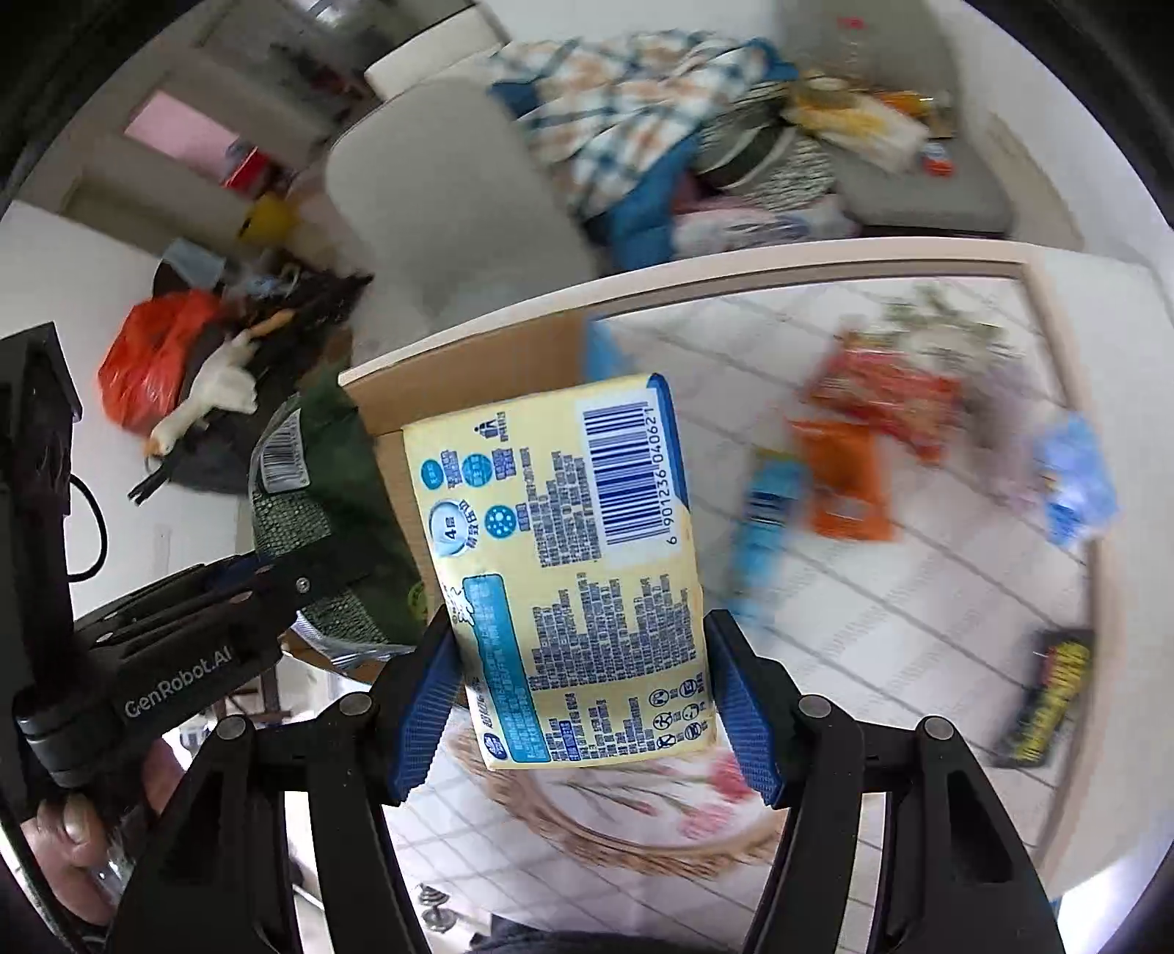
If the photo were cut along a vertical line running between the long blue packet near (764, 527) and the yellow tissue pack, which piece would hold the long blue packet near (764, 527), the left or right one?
right
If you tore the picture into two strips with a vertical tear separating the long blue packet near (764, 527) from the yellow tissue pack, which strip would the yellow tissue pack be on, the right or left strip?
left
